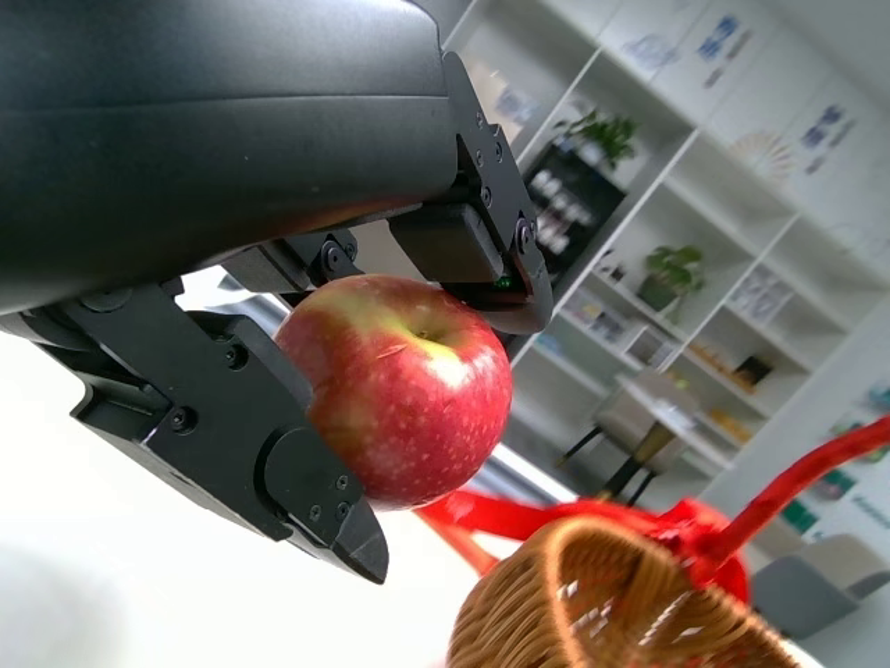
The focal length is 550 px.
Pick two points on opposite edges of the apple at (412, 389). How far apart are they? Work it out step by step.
True span ≈ 6.8 cm
Edges: (330, 283), (475, 471)
Span in the image = √((475 − 330)² + (471 − 283)²) = 237 px
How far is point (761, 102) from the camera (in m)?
3.285
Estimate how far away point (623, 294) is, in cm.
372.5
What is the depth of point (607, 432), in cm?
339.3
